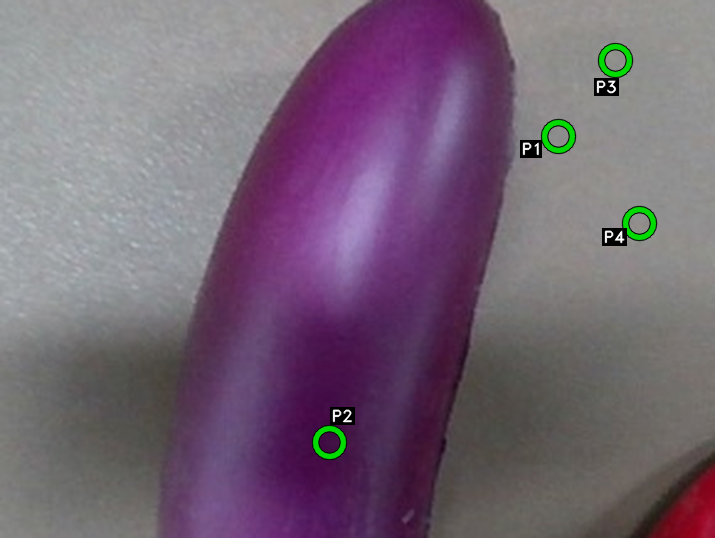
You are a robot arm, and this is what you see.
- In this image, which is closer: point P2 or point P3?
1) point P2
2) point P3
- 1) point P2
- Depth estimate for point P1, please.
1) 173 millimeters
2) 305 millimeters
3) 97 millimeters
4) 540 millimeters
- 1) 173 millimeters
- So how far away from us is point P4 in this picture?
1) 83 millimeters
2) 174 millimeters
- 2) 174 millimeters
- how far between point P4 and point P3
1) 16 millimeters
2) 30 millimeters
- 2) 30 millimeters
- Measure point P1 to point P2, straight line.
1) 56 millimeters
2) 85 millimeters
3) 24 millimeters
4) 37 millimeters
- 2) 85 millimeters
